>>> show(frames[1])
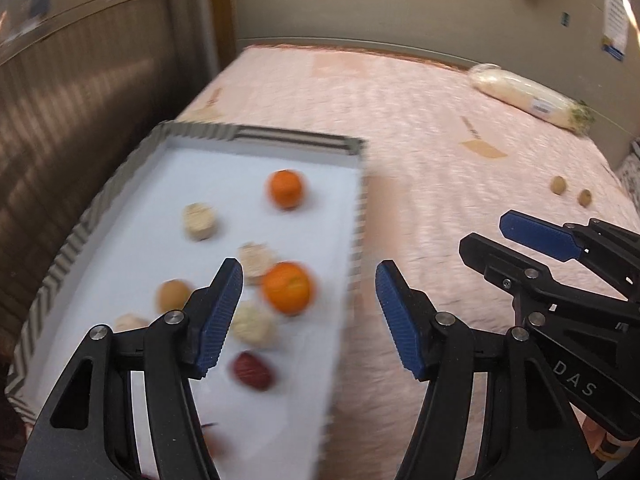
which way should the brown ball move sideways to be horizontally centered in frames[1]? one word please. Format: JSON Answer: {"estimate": "right"}
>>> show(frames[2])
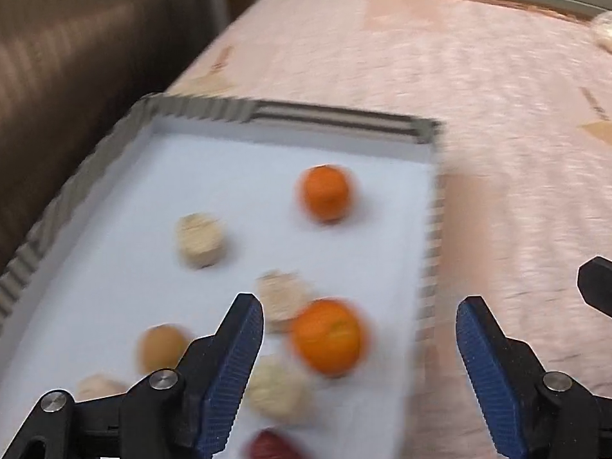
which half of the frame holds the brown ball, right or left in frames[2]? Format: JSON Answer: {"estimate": "left"}
